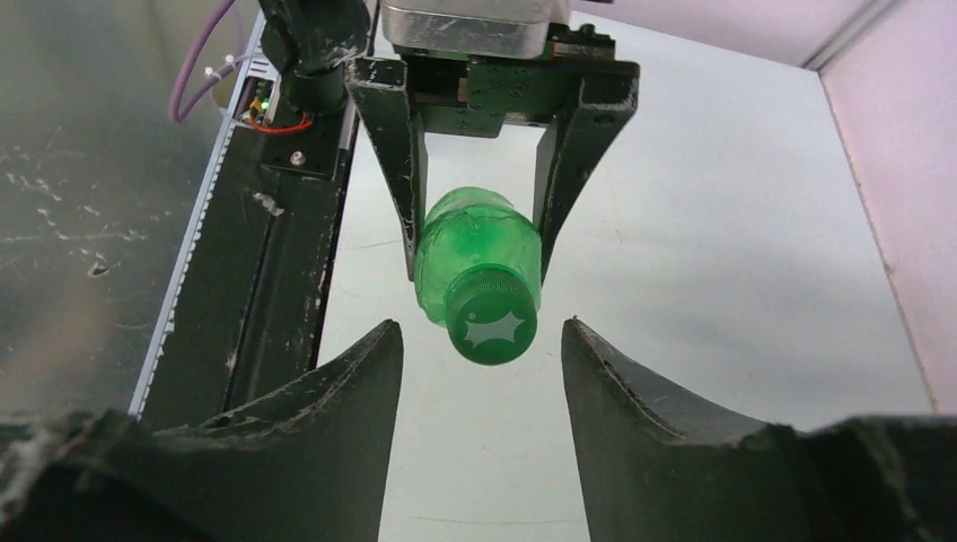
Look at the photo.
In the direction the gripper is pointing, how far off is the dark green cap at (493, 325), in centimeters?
Looks like 0.9 centimetres.

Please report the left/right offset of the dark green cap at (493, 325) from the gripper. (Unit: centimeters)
That's 0.4 centimetres right.

